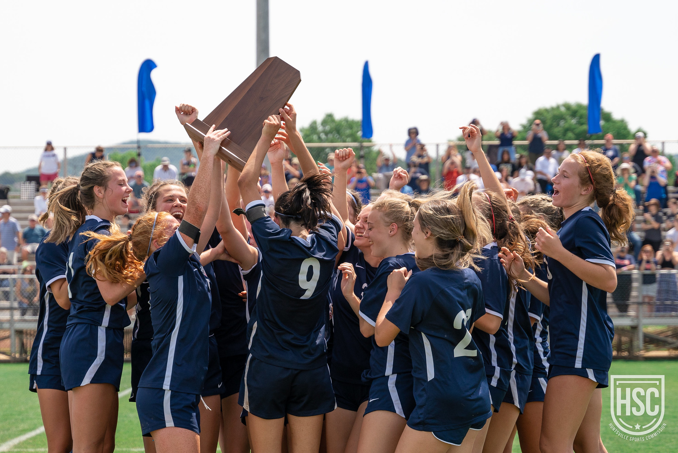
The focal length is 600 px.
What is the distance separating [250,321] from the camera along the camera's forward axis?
3.51 metres

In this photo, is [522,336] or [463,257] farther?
[522,336]

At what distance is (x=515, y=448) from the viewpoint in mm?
6185

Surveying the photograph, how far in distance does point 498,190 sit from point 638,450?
3400 mm

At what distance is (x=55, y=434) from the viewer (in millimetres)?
3808

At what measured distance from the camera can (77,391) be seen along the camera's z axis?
3473 mm

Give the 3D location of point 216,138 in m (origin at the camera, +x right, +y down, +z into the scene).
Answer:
(-0.68, -0.49, 3.32)

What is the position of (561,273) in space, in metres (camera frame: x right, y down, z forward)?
(1.35, 0.28, 3.64)

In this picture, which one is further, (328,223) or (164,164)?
(164,164)

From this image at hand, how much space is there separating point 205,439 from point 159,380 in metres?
0.94

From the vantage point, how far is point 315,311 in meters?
3.39

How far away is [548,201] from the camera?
4459mm

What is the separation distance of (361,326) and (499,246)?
103 centimetres

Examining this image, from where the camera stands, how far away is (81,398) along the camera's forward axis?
3.47 m

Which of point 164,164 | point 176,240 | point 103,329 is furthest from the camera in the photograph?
point 164,164

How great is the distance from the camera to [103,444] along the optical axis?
3719 millimetres

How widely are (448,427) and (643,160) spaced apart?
1550 centimetres

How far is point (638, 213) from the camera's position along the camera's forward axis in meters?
15.6

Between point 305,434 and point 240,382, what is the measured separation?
1.73ft

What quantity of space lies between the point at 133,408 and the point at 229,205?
15.2ft

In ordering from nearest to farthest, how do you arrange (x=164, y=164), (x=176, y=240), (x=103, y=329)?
(x=176, y=240) → (x=103, y=329) → (x=164, y=164)

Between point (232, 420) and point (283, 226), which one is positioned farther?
point (232, 420)

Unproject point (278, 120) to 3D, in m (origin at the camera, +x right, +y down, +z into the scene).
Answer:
(-0.35, -0.61, 3.41)
